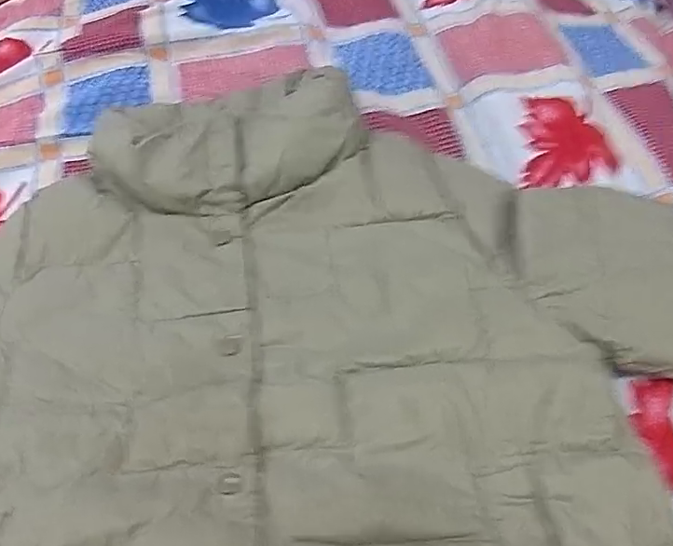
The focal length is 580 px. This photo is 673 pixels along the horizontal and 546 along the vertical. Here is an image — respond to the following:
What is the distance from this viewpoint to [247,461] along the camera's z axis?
0.340 m

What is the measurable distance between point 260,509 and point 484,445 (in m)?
0.147

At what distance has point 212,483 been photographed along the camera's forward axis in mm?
329

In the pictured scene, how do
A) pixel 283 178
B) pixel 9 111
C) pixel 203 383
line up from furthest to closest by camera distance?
pixel 9 111 → pixel 283 178 → pixel 203 383

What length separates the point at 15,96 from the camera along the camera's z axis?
574 millimetres

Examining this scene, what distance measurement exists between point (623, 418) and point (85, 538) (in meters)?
0.365

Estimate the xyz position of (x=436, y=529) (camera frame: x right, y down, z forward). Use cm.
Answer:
(6.3, 14.6, 31.1)

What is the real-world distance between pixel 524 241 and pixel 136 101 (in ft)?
1.351

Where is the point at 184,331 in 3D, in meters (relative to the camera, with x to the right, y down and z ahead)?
(-0.107, 0.040, 0.395)

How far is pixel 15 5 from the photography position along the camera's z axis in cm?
68.3

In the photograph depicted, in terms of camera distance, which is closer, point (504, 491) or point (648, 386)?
point (504, 491)

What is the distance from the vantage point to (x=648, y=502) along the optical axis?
1.032ft

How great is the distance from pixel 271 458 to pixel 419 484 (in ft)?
0.309

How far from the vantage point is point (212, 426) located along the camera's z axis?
352 mm

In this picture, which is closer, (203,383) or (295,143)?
(203,383)

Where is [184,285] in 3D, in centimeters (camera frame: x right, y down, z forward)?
(-11.4, 0.8, 42.6)

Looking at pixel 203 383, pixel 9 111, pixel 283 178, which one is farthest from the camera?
pixel 9 111

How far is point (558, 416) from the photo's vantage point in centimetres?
35.1

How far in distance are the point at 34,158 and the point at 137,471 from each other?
37.9 cm

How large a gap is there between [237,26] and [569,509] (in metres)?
0.589

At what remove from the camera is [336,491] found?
325 mm

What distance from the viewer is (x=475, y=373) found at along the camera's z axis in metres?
0.371

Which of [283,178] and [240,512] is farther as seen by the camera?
[283,178]
